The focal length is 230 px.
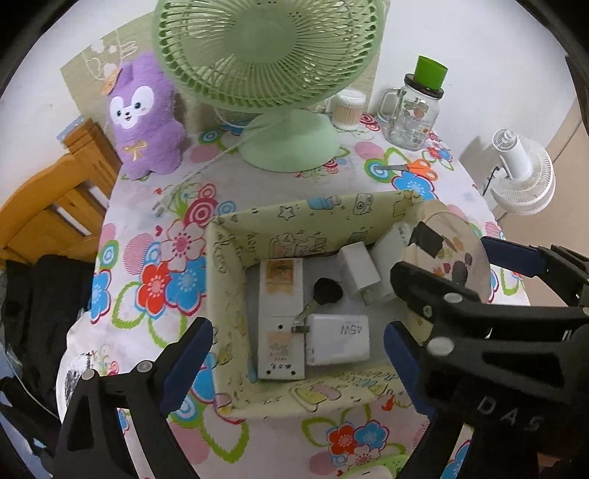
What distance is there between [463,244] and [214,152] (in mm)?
385

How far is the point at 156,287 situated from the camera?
0.25 meters

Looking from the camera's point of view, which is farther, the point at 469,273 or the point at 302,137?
the point at 302,137

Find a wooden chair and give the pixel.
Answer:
(55, 206)

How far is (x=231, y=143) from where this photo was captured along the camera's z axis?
1.173ft

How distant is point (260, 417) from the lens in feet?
0.38

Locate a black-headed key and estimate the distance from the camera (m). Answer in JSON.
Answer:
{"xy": [326, 291], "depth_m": 0.228}

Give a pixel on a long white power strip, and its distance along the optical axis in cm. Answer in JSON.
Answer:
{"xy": [281, 317], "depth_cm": 20.9}

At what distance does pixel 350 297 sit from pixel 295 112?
0.34 metres

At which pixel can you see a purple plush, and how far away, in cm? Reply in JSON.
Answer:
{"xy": [145, 118], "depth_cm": 23.6}

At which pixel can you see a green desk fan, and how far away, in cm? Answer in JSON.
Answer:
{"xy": [272, 66], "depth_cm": 14.6}

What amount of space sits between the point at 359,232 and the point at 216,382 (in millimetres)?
182

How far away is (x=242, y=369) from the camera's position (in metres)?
0.16

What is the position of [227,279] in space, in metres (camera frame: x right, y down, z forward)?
(-0.055, 0.017, 0.173)

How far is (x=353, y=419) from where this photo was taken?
0.620ft

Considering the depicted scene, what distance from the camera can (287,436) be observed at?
0.18m

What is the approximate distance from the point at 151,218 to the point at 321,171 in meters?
0.27

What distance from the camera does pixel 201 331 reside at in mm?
100

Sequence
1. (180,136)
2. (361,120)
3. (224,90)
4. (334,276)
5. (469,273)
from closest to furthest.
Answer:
(469,273) < (224,90) < (334,276) < (180,136) < (361,120)

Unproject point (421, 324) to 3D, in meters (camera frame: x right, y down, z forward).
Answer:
(0.127, 0.068, 0.197)

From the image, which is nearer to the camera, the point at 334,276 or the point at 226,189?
the point at 334,276

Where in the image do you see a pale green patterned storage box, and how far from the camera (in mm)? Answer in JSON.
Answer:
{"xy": [236, 251], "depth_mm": 210}

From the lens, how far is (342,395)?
0.414 feet
